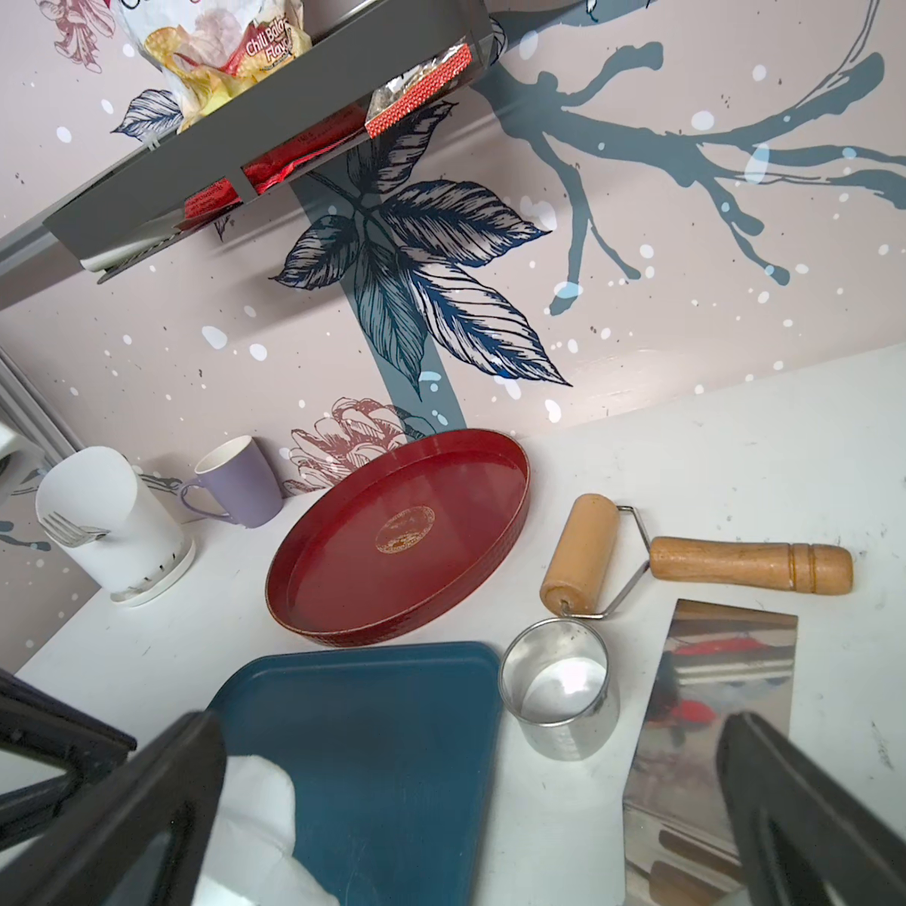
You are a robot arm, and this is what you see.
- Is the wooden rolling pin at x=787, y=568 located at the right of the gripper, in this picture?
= Yep.
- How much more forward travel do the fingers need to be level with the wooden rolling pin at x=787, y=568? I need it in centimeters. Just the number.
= 19
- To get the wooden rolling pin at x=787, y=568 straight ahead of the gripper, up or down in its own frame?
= down
